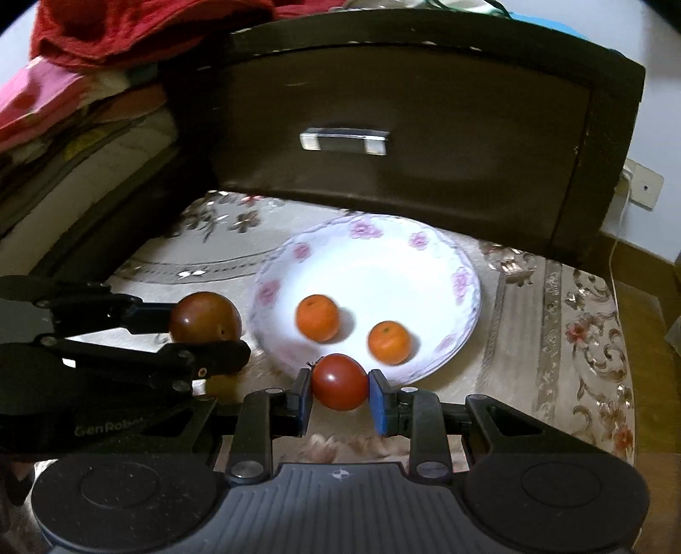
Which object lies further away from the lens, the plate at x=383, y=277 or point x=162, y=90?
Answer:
point x=162, y=90
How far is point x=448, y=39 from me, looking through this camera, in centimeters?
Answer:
17.7
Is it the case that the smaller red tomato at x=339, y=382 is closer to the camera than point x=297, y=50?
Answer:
Yep
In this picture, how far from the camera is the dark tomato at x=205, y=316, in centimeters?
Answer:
15.4
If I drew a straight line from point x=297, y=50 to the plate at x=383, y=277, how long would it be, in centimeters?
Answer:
23.9
